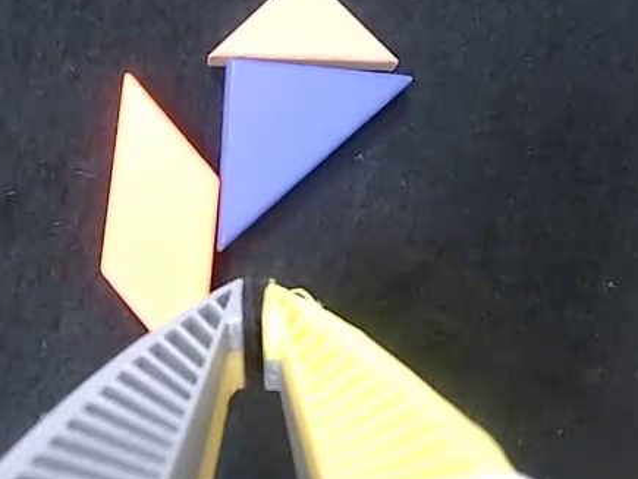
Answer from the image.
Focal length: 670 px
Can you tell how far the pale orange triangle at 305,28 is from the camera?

16.6 cm, roughly.

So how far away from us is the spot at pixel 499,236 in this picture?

Close to 17.8 cm.

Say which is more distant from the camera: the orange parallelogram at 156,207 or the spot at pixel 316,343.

It would be the orange parallelogram at 156,207.

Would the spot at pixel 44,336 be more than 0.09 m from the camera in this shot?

Yes

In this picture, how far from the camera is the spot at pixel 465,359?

Estimated at 17.4 cm.

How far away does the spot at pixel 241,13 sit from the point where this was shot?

17.0 cm or so.

